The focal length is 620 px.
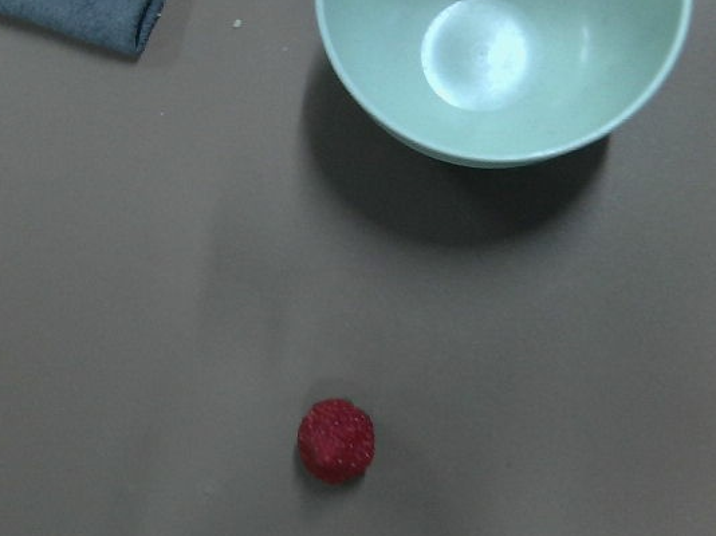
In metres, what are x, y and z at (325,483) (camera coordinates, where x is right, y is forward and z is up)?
(-0.013, 0.242, -0.084)

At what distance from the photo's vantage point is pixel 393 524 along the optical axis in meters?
0.255

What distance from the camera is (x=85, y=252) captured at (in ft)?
0.918

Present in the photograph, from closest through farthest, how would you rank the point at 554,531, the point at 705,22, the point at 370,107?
the point at 370,107
the point at 554,531
the point at 705,22

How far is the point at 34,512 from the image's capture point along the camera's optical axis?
0.265 m

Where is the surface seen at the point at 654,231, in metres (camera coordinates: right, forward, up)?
(0.125, 0.264, 0.016)

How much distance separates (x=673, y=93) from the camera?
0.889 feet

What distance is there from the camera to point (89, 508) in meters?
0.264

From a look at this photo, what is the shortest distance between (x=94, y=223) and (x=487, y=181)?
0.585ft

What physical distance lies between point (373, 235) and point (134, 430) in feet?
0.440

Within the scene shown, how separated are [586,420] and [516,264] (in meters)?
0.069

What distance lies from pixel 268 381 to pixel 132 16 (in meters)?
0.178

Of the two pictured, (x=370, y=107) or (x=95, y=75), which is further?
(x=95, y=75)

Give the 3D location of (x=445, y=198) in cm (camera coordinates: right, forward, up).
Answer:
(3.8, 27.2, 3.0)

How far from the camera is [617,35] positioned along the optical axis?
0.252 meters

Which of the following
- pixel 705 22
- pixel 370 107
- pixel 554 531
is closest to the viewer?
pixel 370 107

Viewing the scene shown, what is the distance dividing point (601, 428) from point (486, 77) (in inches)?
6.16

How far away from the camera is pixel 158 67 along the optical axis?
29.0 cm

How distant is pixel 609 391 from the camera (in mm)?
256

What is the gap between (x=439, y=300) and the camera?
266mm

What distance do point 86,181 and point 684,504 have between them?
0.290 m

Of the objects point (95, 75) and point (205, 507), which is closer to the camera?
point (205, 507)

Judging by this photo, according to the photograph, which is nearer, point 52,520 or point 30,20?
point 52,520
